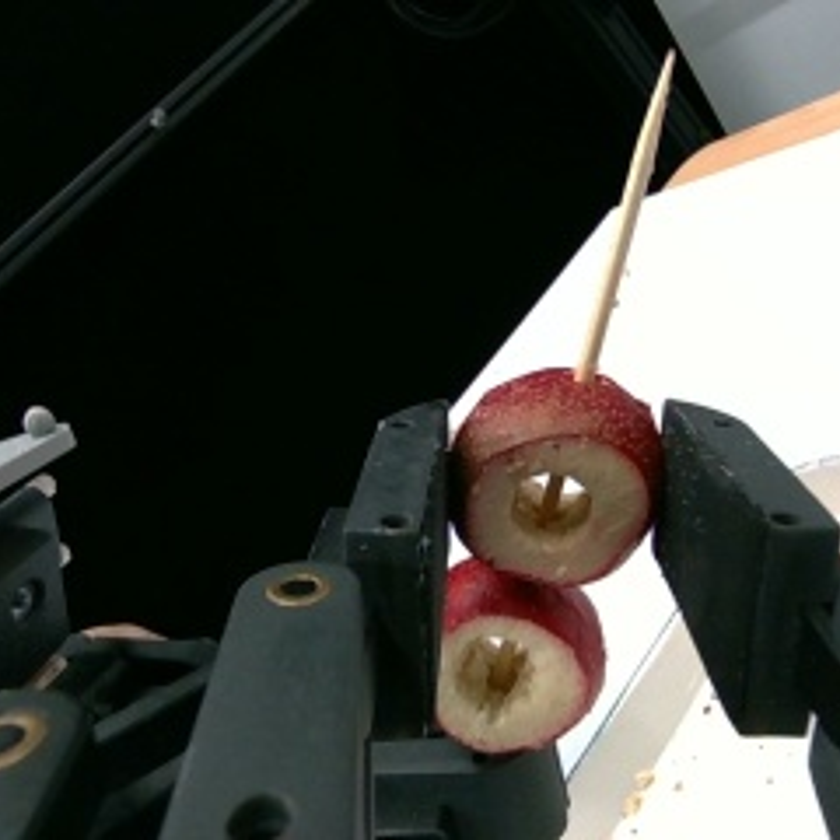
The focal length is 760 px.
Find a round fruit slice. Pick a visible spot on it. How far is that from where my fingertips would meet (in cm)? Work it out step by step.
Where the fingertips would meet: at (548, 463), depth ≈ 11.2 cm
Round fruit slice: at (558, 432), depth ≈ 8.7 cm
Ahead = object depth − fingertip depth = 8.7 − 11.2 = -2.5 cm
Right of the fingertips ≈ -0.1 cm
Down from the fingertips ≈ -0.5 cm
Straight-line distance = √(ahead² + right² + down²) = √((-2.5)² + (-0.1)² + (-0.5)²) = 2.6 cm
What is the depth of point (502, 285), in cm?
139.0
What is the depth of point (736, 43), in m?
1.533
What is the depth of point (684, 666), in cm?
22.3
